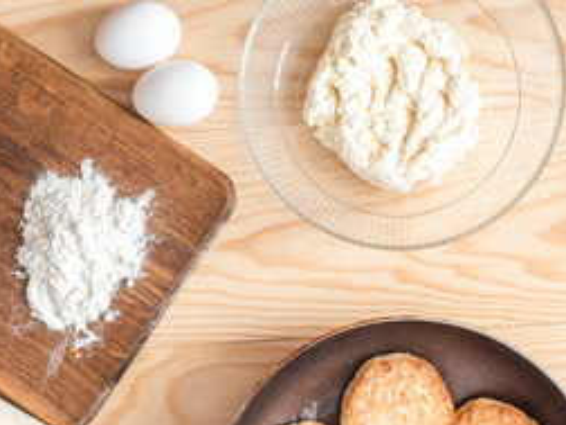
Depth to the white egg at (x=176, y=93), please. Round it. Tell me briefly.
34 in.
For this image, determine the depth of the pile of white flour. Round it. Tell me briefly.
The camera is 34 in from the pile of white flour.
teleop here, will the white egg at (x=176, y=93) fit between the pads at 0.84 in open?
No
